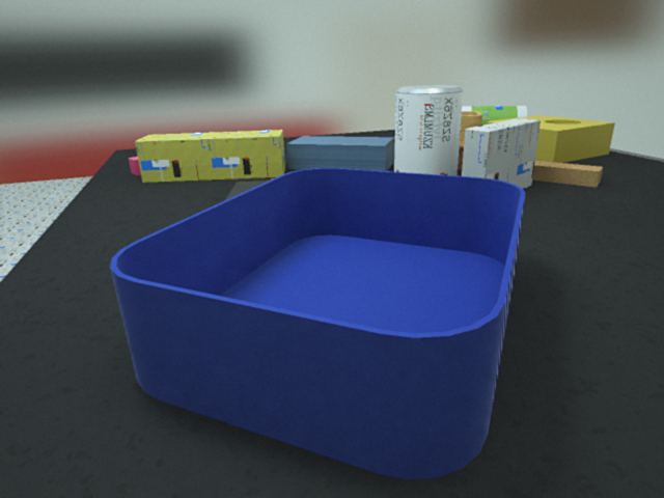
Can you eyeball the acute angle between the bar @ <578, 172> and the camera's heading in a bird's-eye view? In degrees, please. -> 53 degrees
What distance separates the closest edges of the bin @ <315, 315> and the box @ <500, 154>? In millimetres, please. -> 135 mm
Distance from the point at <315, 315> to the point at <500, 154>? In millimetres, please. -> 374 mm
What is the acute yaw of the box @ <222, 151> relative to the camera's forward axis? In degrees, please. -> 89 degrees
